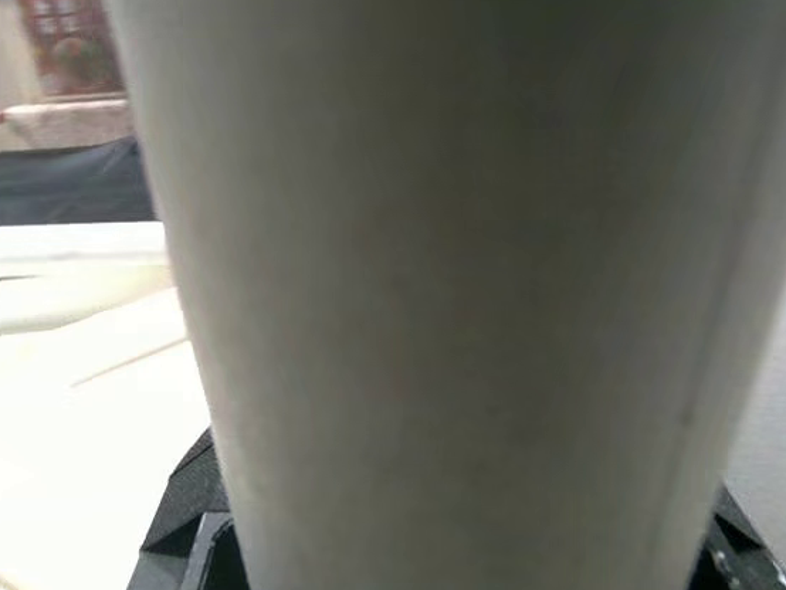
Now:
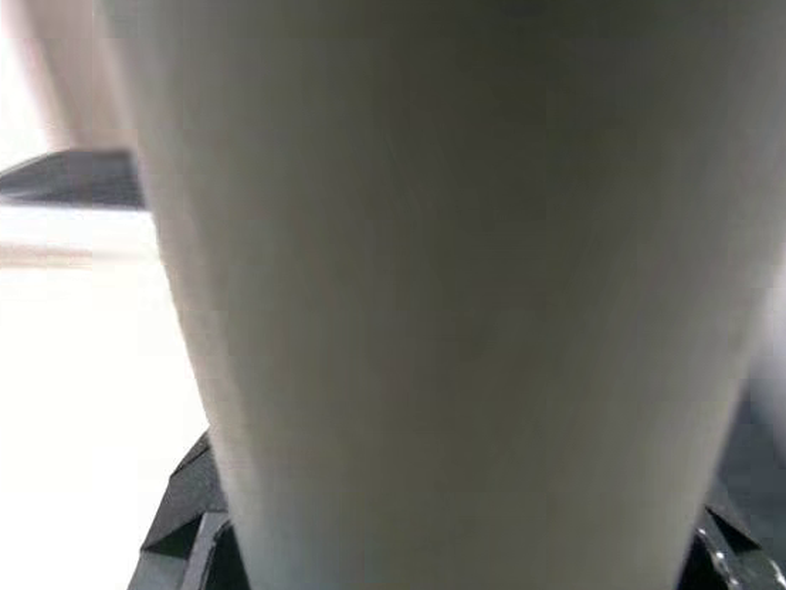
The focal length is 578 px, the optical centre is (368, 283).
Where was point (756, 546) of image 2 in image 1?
on the gripper
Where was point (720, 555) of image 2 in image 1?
on the gripper
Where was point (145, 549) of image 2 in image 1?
on the gripper
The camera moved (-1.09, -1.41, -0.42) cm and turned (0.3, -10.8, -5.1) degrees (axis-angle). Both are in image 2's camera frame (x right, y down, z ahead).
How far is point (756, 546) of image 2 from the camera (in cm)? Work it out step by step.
Match in image 1: it moves with the camera, so can't triangulate
Depth ≈ 6.5 cm
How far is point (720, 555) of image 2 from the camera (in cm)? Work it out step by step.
Match in image 1: it moves with the camera, so can't triangulate
Depth ≈ 6.4 cm
